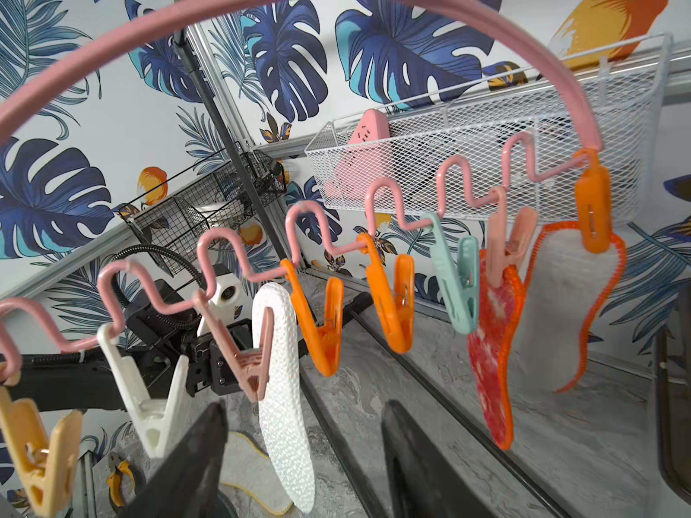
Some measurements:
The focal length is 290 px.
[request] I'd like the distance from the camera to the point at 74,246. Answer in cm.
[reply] Approximately 54.8 cm
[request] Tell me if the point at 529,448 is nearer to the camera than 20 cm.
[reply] No
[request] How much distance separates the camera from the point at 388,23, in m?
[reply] Approximately 0.421 m
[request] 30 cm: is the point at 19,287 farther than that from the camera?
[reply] Yes
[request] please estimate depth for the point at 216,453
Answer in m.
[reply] Approximately 0.080 m
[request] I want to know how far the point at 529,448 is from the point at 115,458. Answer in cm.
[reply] Approximately 79.0 cm
